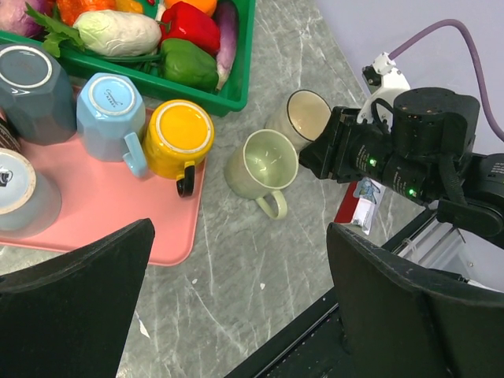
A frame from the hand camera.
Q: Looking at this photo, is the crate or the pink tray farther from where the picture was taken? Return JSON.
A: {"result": "crate"}
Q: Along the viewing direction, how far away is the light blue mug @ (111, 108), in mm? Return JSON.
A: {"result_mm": 332}
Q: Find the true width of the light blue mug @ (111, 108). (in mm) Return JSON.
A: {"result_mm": 74}
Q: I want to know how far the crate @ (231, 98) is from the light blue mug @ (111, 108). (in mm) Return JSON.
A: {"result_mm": 216}
